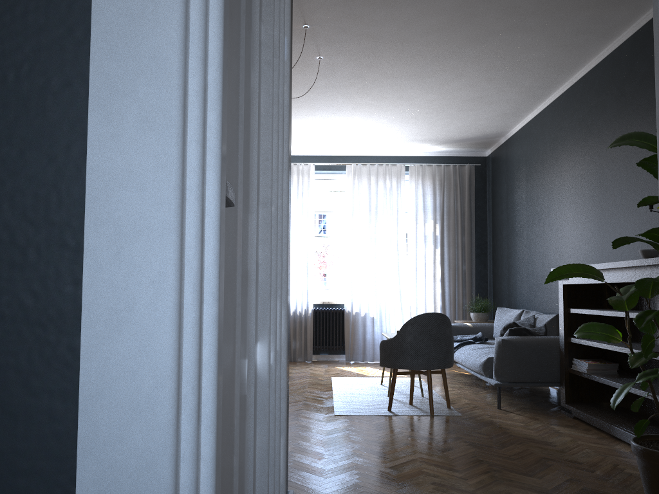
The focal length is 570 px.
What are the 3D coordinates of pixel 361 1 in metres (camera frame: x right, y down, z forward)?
(0.23, -1.78, 4.00)

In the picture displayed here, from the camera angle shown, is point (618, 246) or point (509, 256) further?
point (509, 256)

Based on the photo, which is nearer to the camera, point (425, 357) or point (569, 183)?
point (425, 357)

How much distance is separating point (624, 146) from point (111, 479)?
4.84m

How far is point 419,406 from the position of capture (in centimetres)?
484

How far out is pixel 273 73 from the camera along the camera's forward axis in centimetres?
145

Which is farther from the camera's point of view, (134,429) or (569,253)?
(569,253)

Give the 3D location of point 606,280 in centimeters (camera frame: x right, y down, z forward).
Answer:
(189, 16, 388)

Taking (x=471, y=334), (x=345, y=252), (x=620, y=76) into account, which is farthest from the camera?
(x=345, y=252)

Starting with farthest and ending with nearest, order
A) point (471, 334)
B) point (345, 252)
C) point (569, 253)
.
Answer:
point (345, 252) > point (471, 334) > point (569, 253)

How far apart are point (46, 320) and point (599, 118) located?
5230mm

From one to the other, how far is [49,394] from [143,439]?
100mm

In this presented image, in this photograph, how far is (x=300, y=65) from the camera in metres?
5.12

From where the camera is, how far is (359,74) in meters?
5.33

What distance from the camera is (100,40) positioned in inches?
18.8

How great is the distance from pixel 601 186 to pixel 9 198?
509cm

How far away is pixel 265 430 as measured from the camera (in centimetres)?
138

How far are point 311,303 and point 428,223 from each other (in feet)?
6.53

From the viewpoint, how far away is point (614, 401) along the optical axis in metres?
2.55

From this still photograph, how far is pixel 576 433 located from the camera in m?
3.93

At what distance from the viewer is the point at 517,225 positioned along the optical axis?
6.97 meters

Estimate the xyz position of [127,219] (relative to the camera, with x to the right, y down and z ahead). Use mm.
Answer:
(-165, -30, 468)

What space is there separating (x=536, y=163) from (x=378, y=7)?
3082 millimetres
